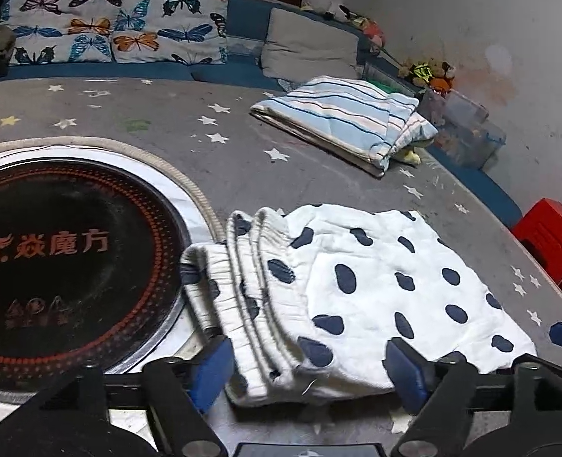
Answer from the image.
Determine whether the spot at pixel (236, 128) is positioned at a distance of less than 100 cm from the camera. Yes.
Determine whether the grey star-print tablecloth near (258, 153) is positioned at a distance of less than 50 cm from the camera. Yes.
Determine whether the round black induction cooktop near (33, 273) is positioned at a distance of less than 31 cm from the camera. Yes.
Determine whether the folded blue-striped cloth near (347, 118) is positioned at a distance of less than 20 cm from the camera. No.
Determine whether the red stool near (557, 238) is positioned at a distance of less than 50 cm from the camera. No.
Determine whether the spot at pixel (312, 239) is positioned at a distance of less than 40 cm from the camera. Yes.
